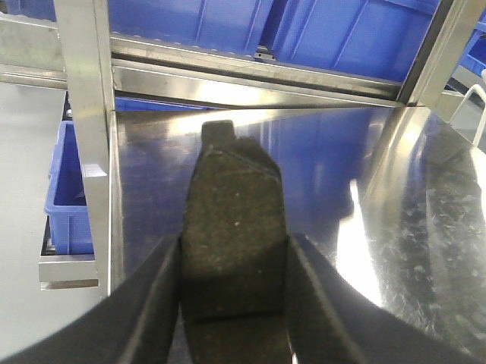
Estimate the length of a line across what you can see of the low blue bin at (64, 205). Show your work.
Real span ≈ 29.3 cm
Edges: (55, 145), (73, 254)
Span in pixels = √((73 − 55)² + (254 − 145)²) = 110 px
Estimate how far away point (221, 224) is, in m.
0.11
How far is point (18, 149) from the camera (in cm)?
177.8
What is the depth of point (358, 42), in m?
0.74
